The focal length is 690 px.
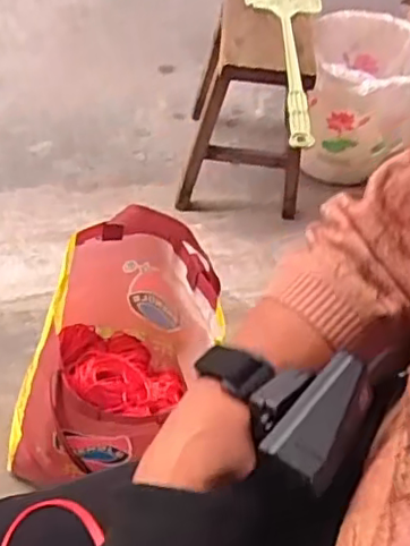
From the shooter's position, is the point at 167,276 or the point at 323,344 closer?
the point at 323,344

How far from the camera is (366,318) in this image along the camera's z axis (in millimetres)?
380

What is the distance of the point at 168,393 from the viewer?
0.813 metres

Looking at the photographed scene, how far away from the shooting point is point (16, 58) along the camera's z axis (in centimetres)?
151.4

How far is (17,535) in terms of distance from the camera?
43.1 cm

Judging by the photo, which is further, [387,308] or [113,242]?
[113,242]

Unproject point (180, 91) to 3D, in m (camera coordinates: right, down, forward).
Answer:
(-0.054, -0.358, 1.448)

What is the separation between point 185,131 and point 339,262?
1022 mm

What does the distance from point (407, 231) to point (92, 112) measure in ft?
3.570

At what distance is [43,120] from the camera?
1376 mm

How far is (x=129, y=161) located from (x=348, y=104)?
39.6 centimetres

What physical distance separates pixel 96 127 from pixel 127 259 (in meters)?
0.634

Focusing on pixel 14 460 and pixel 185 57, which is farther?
pixel 185 57

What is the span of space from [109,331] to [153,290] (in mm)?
82

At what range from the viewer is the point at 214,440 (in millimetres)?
335

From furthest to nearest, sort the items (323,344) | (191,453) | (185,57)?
(185,57) → (323,344) → (191,453)

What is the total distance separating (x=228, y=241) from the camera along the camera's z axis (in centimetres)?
118.6

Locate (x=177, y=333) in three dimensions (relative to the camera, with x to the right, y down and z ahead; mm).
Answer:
(-35, 76, 854)

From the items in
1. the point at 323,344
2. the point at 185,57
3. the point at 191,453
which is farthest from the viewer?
the point at 185,57

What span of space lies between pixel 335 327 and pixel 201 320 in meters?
0.398

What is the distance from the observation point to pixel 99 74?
4.703 ft

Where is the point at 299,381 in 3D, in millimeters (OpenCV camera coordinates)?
(46, 54, 345)

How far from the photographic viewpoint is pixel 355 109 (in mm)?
1194
